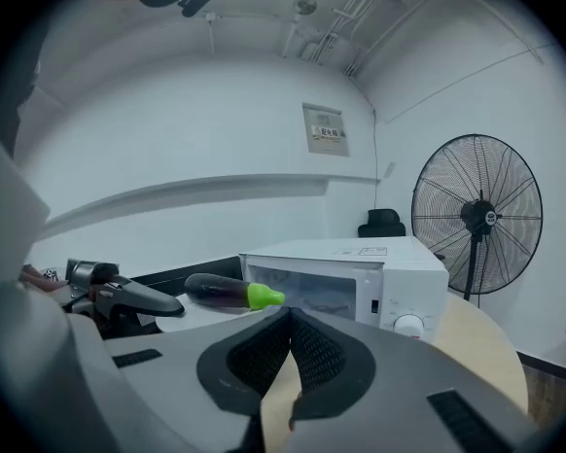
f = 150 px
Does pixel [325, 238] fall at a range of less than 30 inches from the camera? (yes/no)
no

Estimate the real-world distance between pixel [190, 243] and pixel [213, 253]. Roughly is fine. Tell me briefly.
8 inches

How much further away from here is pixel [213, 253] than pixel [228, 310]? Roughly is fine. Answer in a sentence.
It's 38 inches farther away.

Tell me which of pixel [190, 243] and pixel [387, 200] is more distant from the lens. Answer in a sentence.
Pixel [387, 200] is further away.

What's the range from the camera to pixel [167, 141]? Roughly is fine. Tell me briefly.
About 36 inches from the camera.

